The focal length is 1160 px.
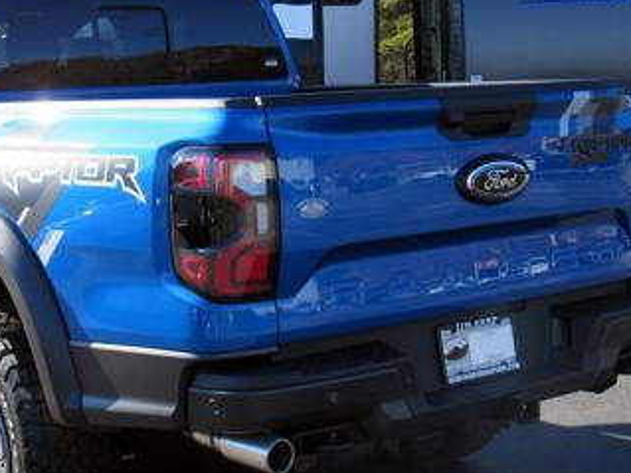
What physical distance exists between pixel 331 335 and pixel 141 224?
586 mm

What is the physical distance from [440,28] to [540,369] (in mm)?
10059

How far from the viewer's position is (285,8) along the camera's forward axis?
10.9m

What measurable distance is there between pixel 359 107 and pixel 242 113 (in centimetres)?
36

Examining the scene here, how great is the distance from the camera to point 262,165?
298 centimetres

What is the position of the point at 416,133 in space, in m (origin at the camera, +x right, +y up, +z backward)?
(0.28, 0.29, -3.29)

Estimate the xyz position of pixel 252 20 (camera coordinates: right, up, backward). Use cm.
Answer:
(-28, 95, -510)

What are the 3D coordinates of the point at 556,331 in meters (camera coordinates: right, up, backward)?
(0.74, -0.29, -3.72)

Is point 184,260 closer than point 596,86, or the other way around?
point 184,260

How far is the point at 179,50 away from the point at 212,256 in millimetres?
2024

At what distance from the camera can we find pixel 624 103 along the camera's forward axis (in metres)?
3.93

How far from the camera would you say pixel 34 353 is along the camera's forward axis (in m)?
3.30

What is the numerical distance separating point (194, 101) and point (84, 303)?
65cm

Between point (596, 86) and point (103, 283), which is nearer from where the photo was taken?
point (103, 283)

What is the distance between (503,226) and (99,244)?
1.22 meters

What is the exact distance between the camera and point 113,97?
4.37m

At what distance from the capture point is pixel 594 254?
12.4 feet

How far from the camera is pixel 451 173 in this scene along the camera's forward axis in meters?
3.36

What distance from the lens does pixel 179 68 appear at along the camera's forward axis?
480 cm

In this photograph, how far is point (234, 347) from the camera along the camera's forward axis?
3003 mm
